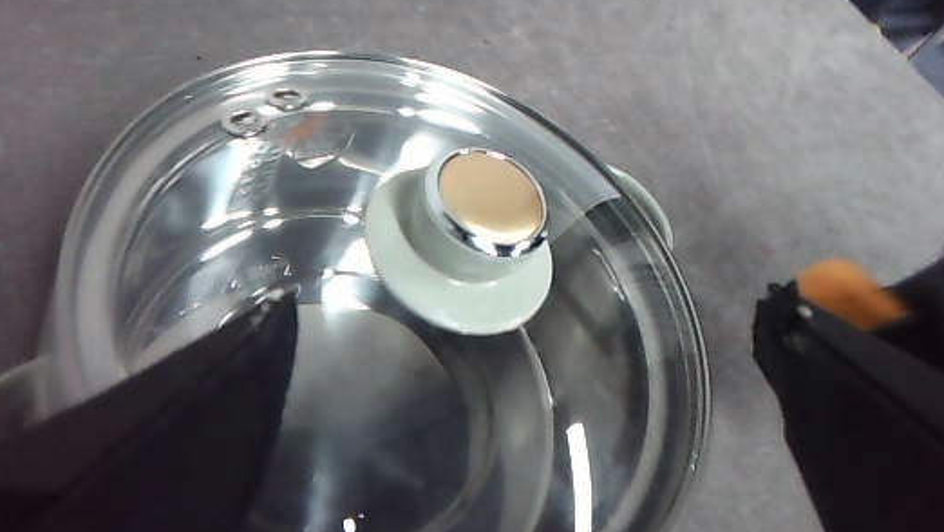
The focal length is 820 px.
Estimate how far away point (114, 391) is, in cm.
9.7
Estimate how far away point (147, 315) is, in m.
0.30
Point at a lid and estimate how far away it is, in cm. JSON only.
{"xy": [498, 400], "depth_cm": 39.5}
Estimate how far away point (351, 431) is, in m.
0.38
